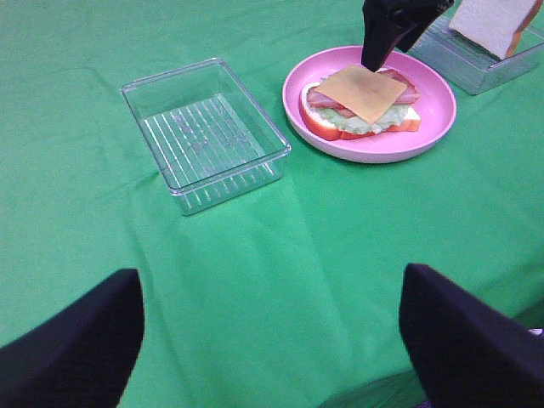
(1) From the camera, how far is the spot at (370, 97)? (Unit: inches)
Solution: about 19.8 inches
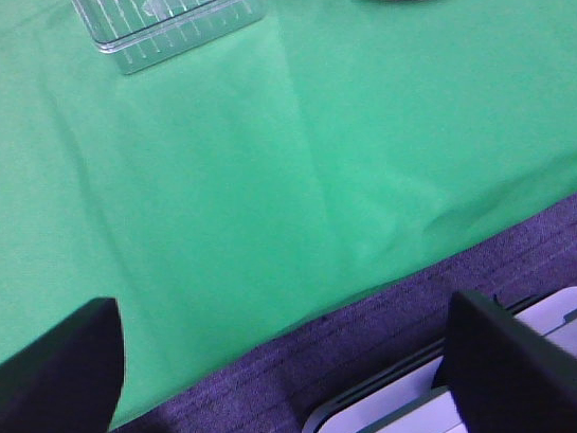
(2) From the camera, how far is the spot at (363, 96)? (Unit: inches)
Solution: about 15.4 inches
